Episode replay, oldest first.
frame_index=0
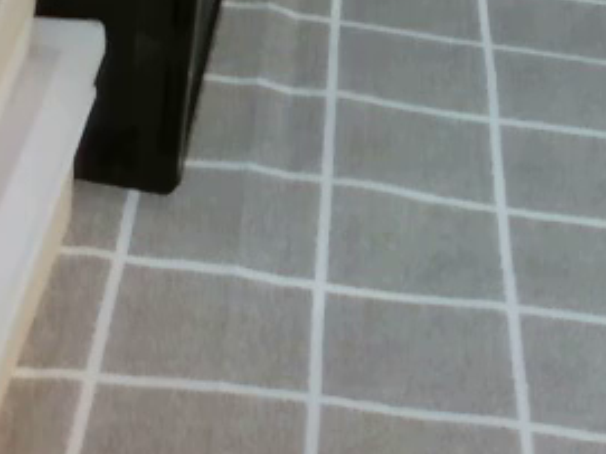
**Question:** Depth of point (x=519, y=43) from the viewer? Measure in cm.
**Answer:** 42.2 centimeters

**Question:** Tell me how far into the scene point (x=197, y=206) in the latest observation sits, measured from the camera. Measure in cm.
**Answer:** 34.2 centimeters

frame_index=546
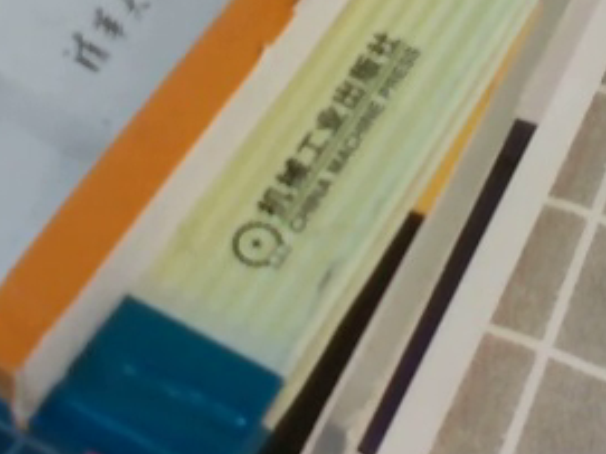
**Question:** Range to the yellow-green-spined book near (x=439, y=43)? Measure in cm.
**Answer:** 19.3 centimeters

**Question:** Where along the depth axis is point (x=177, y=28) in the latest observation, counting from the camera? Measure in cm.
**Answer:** 17.3 centimeters

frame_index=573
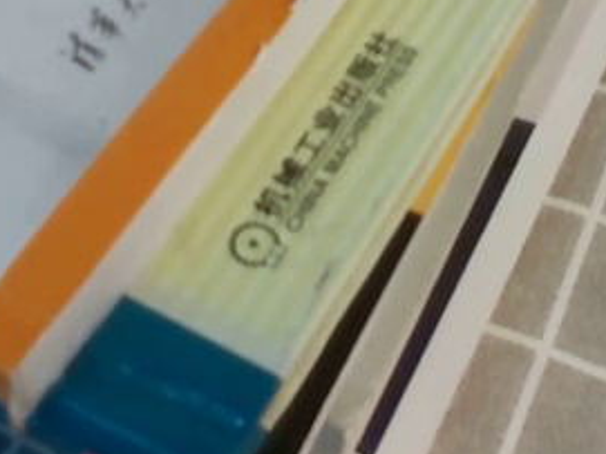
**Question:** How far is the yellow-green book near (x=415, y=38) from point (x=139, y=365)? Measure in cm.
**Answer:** 6.2 centimeters

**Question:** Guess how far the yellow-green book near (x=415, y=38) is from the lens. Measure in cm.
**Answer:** 19.3 centimeters

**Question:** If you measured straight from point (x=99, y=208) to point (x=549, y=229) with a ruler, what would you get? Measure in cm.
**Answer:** 17.5 centimeters

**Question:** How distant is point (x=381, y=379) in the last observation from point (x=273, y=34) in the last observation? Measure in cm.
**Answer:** 6.6 centimeters

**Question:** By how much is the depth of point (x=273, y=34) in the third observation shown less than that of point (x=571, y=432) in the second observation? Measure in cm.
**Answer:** 11.6 centimeters

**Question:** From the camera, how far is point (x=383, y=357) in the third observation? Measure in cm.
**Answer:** 21.1 centimeters

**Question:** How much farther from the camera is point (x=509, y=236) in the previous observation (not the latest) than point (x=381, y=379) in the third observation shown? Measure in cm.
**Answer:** 5.1 centimeters

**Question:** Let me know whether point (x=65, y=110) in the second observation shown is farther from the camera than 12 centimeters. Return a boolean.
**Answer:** true

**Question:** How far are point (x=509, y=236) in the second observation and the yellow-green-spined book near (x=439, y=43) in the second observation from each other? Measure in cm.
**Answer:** 8.1 centimeters

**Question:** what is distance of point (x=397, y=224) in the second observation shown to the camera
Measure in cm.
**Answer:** 19.5 centimeters

